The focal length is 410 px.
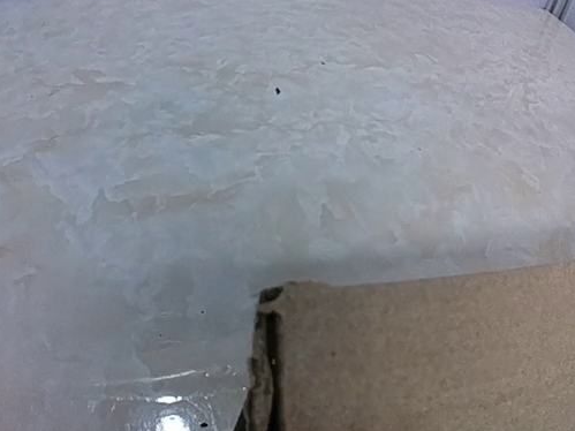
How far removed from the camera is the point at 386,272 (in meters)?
0.178

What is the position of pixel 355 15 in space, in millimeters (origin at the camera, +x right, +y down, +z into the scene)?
(66, -189, 351)

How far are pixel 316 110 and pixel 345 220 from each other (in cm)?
8.6

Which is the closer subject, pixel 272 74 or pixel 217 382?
pixel 217 382

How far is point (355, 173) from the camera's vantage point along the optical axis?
21.4 cm

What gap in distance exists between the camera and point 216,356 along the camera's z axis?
0.475ft

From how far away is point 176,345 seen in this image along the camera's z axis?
146 millimetres

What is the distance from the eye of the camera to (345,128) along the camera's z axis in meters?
0.238

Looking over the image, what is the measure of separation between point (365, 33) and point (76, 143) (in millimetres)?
252

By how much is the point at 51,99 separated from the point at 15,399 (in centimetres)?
18.8

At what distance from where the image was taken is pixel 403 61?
0.995 feet

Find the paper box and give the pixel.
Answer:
(456, 376)

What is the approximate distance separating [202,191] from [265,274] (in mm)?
54

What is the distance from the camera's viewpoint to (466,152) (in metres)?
0.239

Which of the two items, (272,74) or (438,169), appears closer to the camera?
(438,169)

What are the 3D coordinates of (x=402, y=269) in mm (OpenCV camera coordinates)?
(52, 24, 180)

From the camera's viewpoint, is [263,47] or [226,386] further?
[263,47]

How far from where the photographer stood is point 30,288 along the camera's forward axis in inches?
5.86
